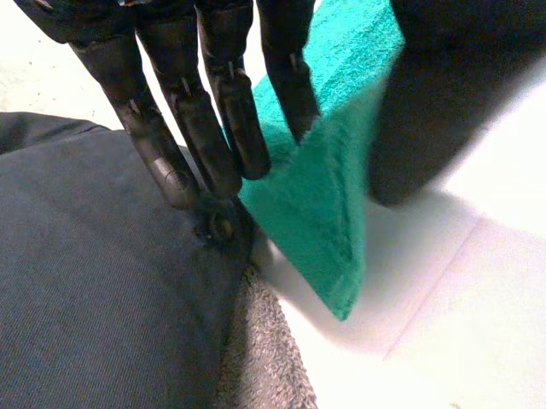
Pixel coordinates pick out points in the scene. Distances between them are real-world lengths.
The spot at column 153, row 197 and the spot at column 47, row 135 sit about 9.1cm from each other.
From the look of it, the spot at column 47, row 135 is 18.5cm from the camera.
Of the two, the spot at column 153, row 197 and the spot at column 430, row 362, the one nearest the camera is the spot at column 430, row 362.
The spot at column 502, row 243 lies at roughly 10.8cm from the camera.
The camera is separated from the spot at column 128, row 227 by 13.0cm.
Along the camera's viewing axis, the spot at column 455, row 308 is 10.6cm out.
